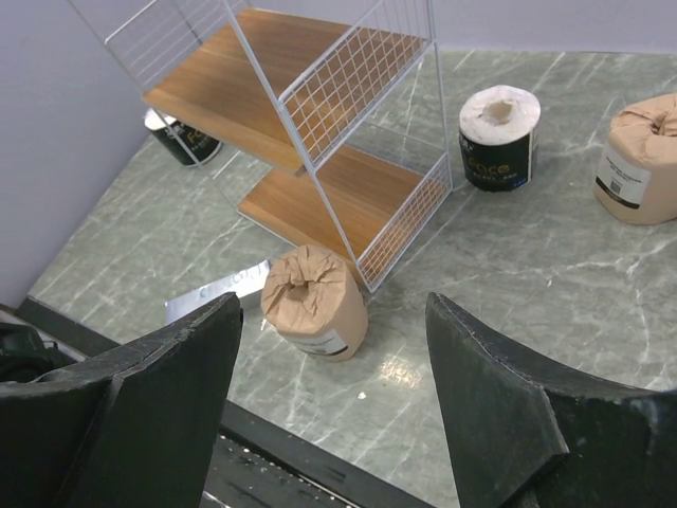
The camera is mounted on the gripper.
Point (392,19) appears at a camera distance of 30.6 inches.
From the lens, point (251,180) is about 29.4 inches away.
Between point (550,247) and point (433,355), the object deeper in the scene is point (550,247).
Looking at point (26,341) and point (188,180), what sits nearer the lens is point (26,341).
The distance from the camera to point (608,210) comes out to 20.5 inches.
